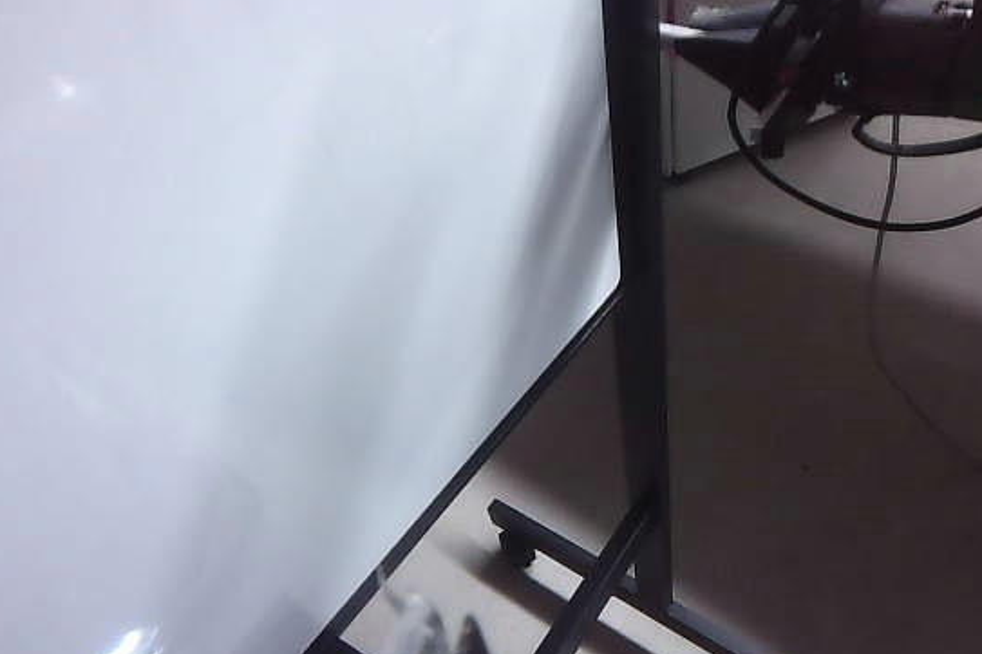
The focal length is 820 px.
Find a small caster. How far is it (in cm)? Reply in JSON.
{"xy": [519, 553], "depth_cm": 117.6}
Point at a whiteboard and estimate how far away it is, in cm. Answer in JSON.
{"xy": [275, 199], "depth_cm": 32.1}
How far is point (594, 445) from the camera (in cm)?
133.9
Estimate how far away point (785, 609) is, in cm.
110.4
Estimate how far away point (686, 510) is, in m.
1.231
